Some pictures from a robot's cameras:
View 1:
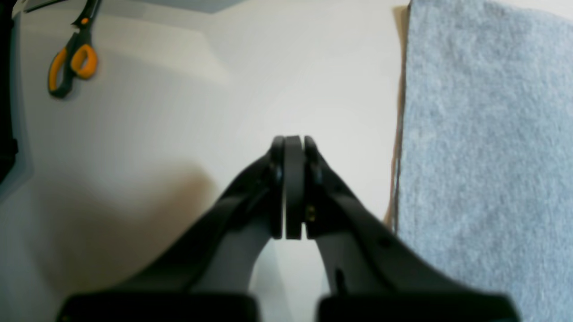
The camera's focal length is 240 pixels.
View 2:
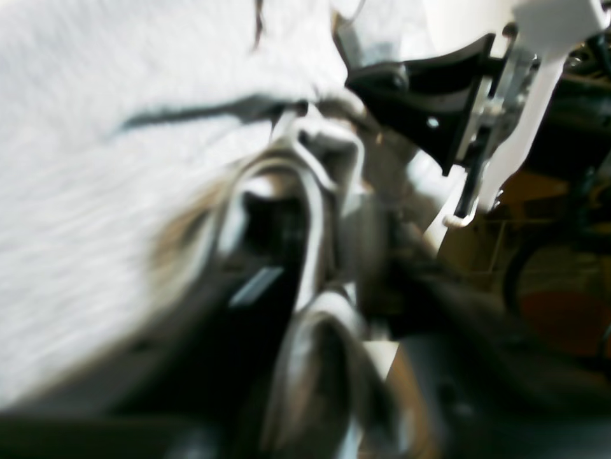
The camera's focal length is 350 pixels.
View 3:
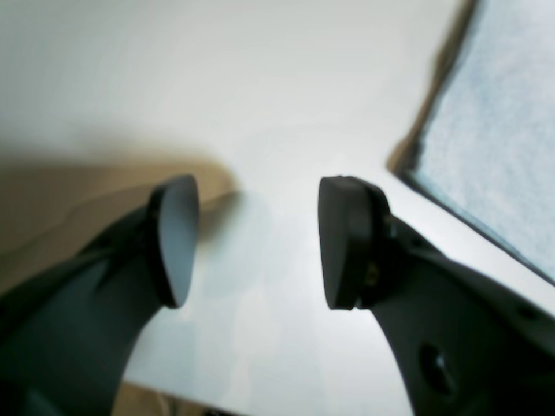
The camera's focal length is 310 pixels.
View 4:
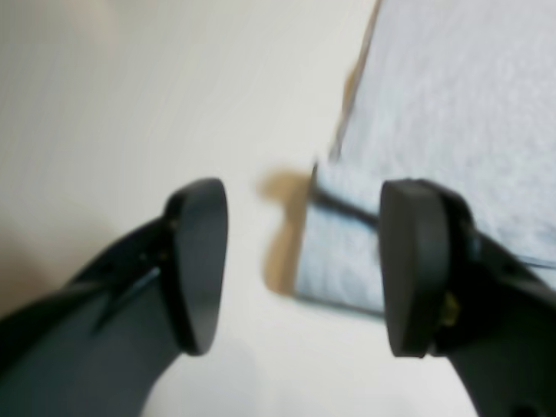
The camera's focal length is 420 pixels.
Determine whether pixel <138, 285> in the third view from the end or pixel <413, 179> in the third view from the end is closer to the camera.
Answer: pixel <138, 285> in the third view from the end
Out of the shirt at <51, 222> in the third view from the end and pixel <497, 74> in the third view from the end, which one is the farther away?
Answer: pixel <497, 74> in the third view from the end
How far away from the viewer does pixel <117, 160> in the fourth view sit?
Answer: roughly 28.0 centimeters
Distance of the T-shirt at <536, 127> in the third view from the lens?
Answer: roughly 21.5 centimeters
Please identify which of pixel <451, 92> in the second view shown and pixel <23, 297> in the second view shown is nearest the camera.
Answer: pixel <23, 297> in the second view shown
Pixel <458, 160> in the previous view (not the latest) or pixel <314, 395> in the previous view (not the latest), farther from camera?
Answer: pixel <458, 160> in the previous view (not the latest)
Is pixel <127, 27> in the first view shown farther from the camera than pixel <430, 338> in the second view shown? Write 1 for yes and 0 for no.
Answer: 1
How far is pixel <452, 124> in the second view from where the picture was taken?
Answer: roughly 20.7 centimeters
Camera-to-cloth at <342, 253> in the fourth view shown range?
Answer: roughly 23.4 centimeters
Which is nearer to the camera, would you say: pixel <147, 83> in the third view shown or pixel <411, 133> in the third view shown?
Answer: pixel <147, 83> in the third view shown
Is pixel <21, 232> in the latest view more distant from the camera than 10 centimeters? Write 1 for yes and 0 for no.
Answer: 1
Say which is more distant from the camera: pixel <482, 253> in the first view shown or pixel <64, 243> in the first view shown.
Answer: pixel <64, 243> in the first view shown
